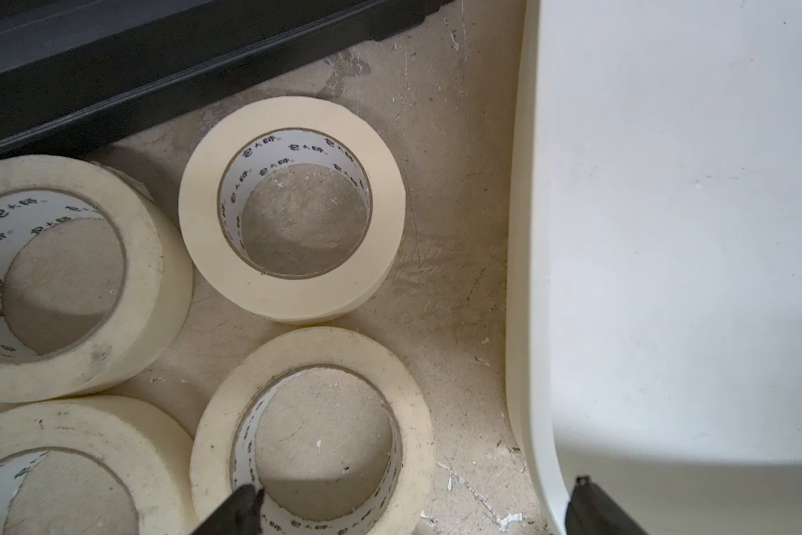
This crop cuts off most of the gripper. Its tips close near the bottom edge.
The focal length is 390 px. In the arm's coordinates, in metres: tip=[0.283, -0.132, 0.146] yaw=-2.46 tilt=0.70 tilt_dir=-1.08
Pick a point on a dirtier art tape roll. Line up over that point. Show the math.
Dirtier art tape roll: at (8, 194)
Going straight down, the gripper lands at: (388, 438)
Offset right in the image ≈ -0.186 m
Offset up in the image ≈ 0.109 m
Image right, in the arm's axes = (cos(yaw), sin(yaw)) = (cos(-2.46), sin(-2.46)) = (-0.777, -0.630)
Image up, in the arm's axes = (-sin(yaw), cos(yaw)) = (0.630, -0.777)
Move = offset right × image right + offset up × image up = -0.186 × (-0.777, -0.630) + 0.109 × (0.630, -0.777) = (0.213, 0.032) m
Goal = tip + move = (0.283, -0.132) + (0.213, 0.032) = (0.496, -0.100) m
Length of the move = √(0.213² + 0.032²) = 0.215 m
Lined up already (within 0.02 m)? 0.215 ≥ 0.02, so no
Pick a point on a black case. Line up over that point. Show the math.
Black case: at (51, 49)
Going straight down, the gripper lands at: (388, 438)
Offset right in the image ≈ -0.152 m
Offset up in the image ≈ 0.158 m
Image right, in the arm's axes = (cos(yaw), sin(yaw)) = (cos(-2.46), sin(-2.46)) = (-0.777, -0.630)
Image up, in the arm's axes = (-sin(yaw), cos(yaw)) = (0.630, -0.777)
Move = offset right × image right + offset up × image up = -0.152 × (-0.777, -0.630) + 0.158 × (0.630, -0.777) = (0.218, -0.027) m
Goal = tip + move = (0.283, -0.132) + (0.218, -0.027) = (0.501, -0.159) m
Length of the move = √(0.218² + (-0.027)²) = 0.220 m
Lined up already (within 0.02 m)? 0.220 ≥ 0.02, so no
